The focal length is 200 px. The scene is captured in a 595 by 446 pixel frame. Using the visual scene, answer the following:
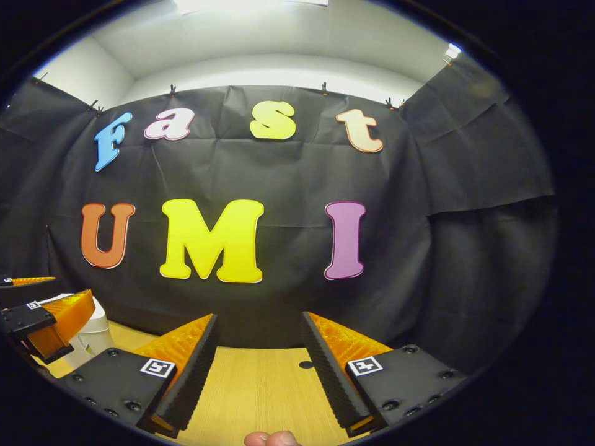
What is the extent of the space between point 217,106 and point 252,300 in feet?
2.968

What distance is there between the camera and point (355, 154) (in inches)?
31.17

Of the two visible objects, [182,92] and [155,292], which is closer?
[155,292]

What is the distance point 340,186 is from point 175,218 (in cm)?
59.5

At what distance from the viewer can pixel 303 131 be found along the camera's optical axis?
76.4 cm

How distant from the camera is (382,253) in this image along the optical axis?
695 mm

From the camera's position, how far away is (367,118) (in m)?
0.891

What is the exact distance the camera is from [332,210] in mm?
664

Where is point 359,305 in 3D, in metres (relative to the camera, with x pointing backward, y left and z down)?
(-0.654, -0.244, 0.336)

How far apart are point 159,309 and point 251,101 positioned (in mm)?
1054

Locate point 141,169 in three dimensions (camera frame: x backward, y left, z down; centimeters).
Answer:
(-55.2, 57.3, -24.2)

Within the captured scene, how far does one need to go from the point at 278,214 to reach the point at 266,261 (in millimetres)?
172

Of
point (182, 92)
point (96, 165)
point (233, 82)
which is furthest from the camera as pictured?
point (233, 82)

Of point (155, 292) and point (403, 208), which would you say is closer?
point (155, 292)

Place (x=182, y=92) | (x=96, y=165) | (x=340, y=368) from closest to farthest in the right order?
(x=340, y=368) → (x=96, y=165) → (x=182, y=92)

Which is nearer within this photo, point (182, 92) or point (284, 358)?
point (284, 358)

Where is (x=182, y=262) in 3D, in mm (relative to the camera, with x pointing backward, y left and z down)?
(-529, 353, 142)

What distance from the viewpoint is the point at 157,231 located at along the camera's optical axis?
53.6 cm

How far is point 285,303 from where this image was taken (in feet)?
1.937

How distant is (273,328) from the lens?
0.593 meters

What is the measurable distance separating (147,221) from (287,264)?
0.507m

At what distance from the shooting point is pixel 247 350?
58.6 centimetres

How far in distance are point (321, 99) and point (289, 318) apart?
113.6 cm
